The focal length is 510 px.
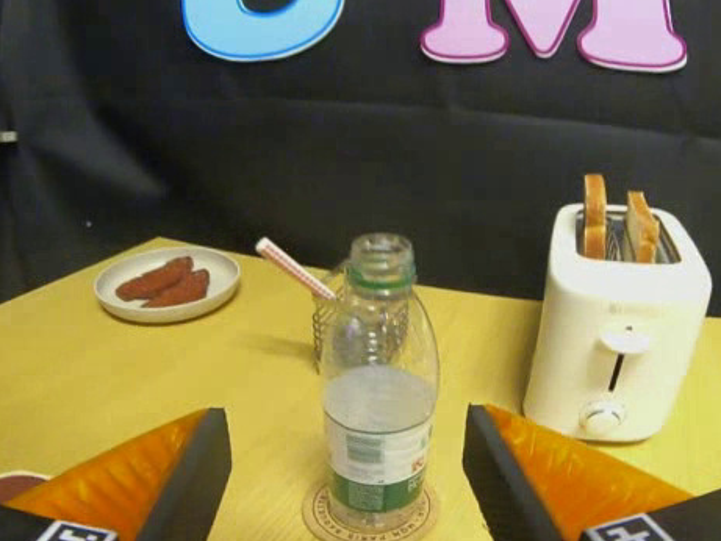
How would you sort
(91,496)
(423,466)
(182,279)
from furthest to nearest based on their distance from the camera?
(182,279) > (423,466) > (91,496)

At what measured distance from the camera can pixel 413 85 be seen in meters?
0.628

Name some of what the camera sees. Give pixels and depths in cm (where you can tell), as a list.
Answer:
- glass cup (321, 322)
- clear plastic bottle (379, 377)
- round cork coaster (368, 526): 28.6 cm
- wooden table (24, 391): 42.7 cm
- white toaster (618, 336): 30.7 cm

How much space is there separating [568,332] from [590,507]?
0.253m

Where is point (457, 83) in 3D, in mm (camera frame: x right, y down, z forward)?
(126, -270, 604)

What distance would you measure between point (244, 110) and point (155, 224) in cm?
34.8

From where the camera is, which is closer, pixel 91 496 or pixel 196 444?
pixel 91 496

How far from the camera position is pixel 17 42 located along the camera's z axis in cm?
82.6

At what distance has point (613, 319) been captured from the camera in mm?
307

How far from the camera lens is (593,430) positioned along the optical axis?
1.135ft

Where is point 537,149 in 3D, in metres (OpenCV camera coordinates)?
(0.224, -0.169, 0.601)

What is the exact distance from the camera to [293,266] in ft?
1.481

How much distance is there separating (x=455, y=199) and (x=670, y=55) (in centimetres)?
35.9

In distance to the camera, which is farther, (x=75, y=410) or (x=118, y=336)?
(x=118, y=336)

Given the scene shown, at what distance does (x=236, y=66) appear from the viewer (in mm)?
723

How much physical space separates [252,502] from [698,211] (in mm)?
614

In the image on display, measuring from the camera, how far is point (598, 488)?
98 millimetres

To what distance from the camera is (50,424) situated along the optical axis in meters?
0.386
